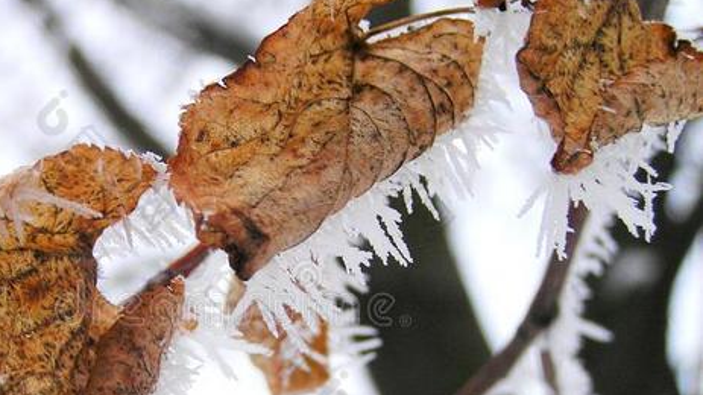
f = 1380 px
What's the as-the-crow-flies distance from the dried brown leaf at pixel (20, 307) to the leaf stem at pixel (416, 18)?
About 6.3 centimeters

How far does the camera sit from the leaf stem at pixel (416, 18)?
About 17.8 centimeters

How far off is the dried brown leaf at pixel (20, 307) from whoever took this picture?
About 17.3 centimeters

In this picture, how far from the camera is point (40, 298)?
About 17.5 centimeters

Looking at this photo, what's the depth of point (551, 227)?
About 18.1 centimeters

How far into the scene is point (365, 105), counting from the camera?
About 17.1 centimeters

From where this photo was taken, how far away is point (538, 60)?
About 17.0 centimeters

